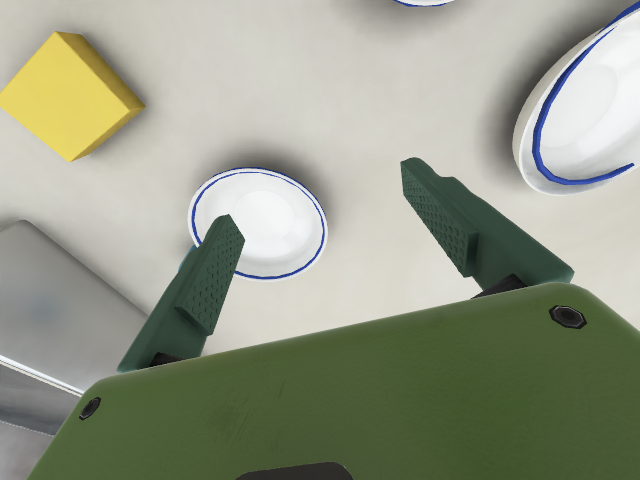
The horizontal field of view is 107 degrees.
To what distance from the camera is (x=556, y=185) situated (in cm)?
34.2

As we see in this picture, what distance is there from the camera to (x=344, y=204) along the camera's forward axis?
0.40m

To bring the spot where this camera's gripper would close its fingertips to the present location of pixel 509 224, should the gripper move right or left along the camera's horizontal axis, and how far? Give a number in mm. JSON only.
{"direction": "right", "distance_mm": 61}

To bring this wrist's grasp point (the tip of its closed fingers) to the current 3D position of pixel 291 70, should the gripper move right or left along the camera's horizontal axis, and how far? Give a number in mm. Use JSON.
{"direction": "left", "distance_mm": 32}

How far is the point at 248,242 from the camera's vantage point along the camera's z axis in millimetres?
419

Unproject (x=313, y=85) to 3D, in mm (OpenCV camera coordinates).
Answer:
(-8, -192, 293)

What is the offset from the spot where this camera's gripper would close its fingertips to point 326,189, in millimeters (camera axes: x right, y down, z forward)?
(13, -59, 233)

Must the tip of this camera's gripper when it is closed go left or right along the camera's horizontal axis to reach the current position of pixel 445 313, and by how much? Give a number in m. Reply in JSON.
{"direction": "right", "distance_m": 0.026}

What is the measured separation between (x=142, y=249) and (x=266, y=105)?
0.34 meters

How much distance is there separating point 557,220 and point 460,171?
239 mm

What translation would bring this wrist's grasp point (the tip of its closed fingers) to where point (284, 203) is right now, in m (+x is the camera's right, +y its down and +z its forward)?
(-0.055, -0.037, 0.237)

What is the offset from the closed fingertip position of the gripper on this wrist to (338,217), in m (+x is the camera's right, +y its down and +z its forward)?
(0.035, -0.017, 0.266)

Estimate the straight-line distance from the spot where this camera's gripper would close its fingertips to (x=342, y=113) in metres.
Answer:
0.23

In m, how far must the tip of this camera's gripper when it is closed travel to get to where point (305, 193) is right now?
0.18

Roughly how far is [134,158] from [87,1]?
161mm

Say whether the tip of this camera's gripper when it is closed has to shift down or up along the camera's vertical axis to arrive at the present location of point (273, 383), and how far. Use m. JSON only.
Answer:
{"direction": "down", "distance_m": 0.048}

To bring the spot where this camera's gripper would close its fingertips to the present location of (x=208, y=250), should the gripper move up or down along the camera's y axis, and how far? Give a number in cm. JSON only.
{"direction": "down", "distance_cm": 2.7}

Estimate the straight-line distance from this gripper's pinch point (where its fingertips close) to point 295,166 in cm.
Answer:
22.9

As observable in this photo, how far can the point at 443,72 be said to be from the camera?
0.955 feet

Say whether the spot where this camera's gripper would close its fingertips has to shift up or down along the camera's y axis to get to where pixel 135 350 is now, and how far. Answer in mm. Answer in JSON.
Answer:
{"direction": "down", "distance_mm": 58}
